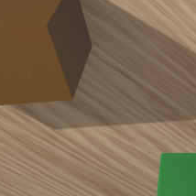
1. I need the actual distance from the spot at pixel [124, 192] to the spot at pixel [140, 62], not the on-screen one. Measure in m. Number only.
0.083
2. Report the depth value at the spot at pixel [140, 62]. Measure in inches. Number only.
5.7
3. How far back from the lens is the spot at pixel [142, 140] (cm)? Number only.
17.2
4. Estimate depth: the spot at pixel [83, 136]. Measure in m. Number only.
0.176
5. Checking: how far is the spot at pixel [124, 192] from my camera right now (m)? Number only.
0.199
